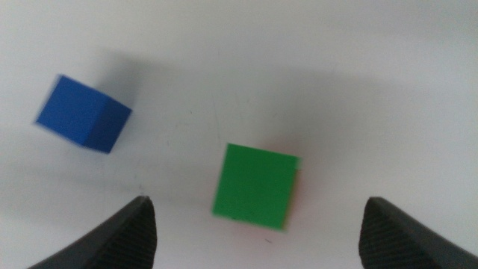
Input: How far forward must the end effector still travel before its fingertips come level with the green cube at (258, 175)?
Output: 98 mm
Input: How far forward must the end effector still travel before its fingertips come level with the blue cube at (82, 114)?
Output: 180 mm
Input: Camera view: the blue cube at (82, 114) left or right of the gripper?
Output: left
